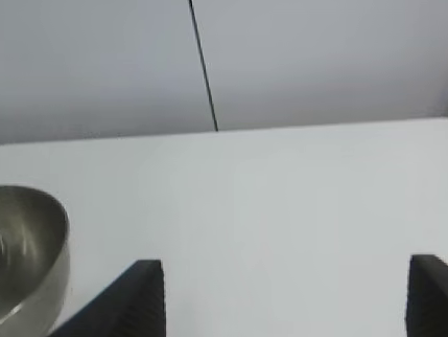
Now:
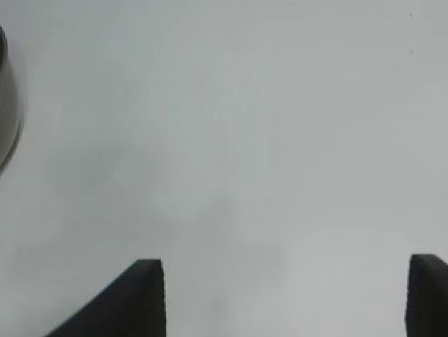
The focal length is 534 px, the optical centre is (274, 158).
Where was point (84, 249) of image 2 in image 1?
hidden
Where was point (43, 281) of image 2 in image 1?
out of view
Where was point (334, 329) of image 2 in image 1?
out of view
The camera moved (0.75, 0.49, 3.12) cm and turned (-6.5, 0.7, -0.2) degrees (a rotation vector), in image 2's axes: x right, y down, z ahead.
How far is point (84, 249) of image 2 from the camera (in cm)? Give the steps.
Match in image 1: hidden, so can't triangulate
Depth: about 39.0 cm
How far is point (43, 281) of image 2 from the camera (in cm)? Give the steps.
Match in image 1: out of view, so can't triangulate
Depth: about 37.5 cm
